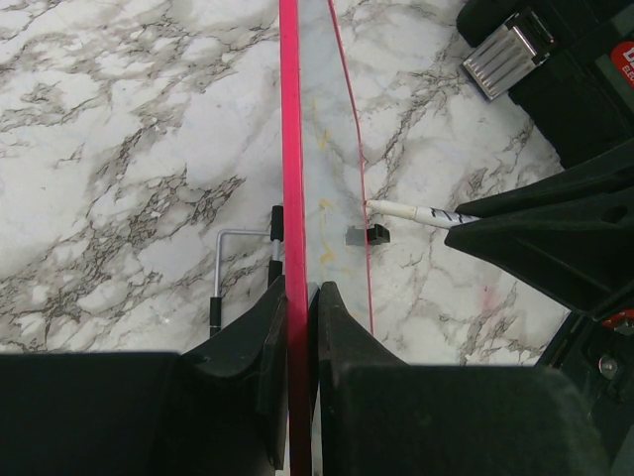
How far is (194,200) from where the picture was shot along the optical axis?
0.370 meters

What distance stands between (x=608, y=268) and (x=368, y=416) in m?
0.193

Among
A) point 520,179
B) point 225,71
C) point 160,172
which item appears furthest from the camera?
point 520,179

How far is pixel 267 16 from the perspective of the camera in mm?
438

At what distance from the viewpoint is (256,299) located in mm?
370

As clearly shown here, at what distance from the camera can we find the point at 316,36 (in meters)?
0.174

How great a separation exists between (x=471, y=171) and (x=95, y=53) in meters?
0.432

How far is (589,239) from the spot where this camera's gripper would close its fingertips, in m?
0.132

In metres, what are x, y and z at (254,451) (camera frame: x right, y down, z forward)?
(-0.013, 0.040, 0.074)

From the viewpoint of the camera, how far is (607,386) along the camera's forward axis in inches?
18.68

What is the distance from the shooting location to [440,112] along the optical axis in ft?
1.601

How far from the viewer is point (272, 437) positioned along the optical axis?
0.095 meters

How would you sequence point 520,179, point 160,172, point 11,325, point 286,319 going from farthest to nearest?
point 520,179 → point 160,172 → point 11,325 → point 286,319

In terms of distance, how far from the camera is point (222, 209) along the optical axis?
0.377 m

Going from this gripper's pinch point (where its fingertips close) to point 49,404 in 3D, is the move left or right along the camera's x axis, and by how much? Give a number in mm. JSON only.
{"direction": "left", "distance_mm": 16}

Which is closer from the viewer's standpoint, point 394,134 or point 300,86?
point 300,86

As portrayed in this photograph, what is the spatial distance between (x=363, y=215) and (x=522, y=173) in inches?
11.04

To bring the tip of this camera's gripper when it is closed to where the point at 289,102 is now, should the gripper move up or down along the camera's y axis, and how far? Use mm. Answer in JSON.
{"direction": "up", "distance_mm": 65}

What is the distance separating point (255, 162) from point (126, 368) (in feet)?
1.240

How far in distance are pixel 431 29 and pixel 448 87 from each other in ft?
0.282

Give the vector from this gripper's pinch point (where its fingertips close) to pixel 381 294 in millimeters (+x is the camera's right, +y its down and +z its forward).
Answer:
(72, 36, 263)

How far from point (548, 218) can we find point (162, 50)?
0.388m

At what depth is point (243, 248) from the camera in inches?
14.79

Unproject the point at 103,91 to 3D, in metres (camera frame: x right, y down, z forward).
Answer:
(-0.205, -0.143, 0.365)

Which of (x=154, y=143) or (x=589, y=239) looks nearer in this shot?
(x=589, y=239)

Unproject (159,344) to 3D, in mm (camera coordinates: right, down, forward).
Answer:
(-139, 89, 336)
